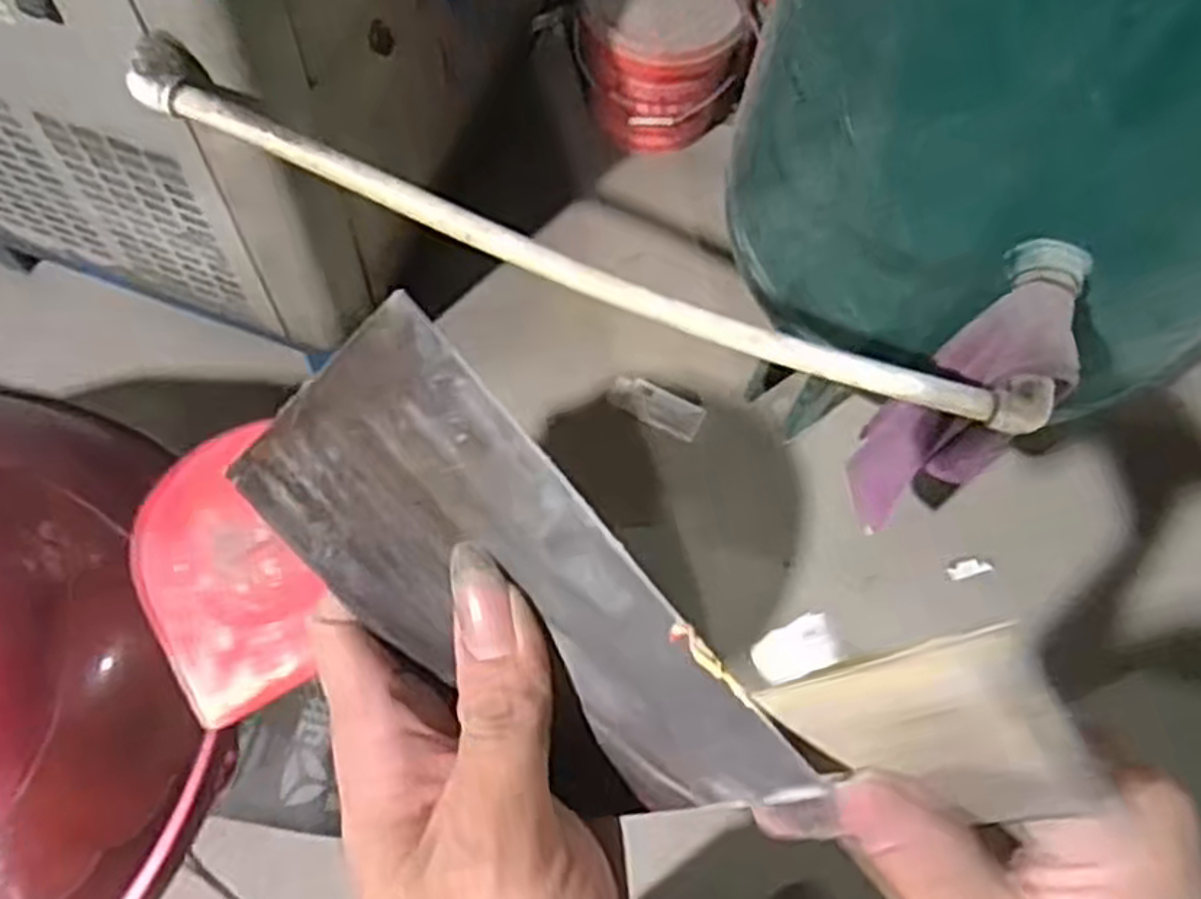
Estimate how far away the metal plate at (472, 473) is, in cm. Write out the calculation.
Edges: (383, 301), (818, 798)
Real span ≈ 15.9 cm
Apparent span = √((818 − 383)² + (798 − 301)²) = 660 px
Focal length ≈ 1000 px
Depth = focal length × real span / apparent span = 1000 × 15.9 / 660 = 24.1 cm
